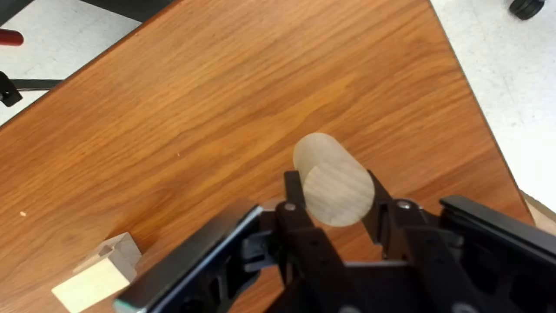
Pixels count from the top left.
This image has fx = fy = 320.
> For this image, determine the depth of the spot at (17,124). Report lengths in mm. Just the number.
287
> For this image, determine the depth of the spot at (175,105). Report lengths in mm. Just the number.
278
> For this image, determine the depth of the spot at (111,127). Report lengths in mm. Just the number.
284
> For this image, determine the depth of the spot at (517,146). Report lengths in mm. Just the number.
1019
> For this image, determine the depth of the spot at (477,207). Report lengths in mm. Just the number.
122
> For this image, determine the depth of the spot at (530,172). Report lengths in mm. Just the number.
1039
